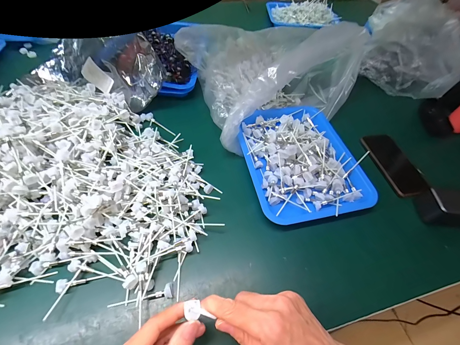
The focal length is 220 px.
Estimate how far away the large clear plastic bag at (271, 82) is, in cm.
54.4
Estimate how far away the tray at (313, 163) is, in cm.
46.6
